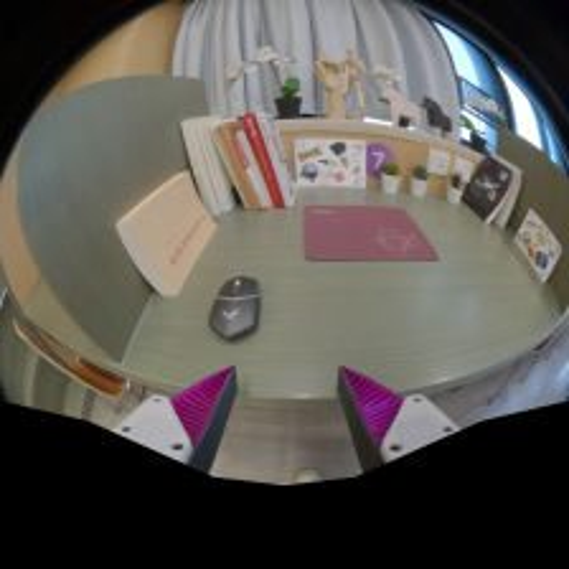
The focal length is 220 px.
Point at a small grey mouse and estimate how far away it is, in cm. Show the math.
Location: (237, 311)
Opposite edges: (212, 309), (260, 309)
Size in the image = 260 - 212 = 48 px
Actual size ≈ 6.4 cm
Distance = focal length * actual size / size in the image = 220 * 6.4 / 48 = 29.3 cm
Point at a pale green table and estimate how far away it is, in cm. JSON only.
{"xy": [433, 318], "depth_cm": 26.1}
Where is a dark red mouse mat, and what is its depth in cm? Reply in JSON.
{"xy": [356, 234], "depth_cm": 41.6}
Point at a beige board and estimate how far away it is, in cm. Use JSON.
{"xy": [168, 234], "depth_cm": 33.6}
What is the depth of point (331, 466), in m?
0.69
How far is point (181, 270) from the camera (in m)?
0.36
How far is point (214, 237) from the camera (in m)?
0.46
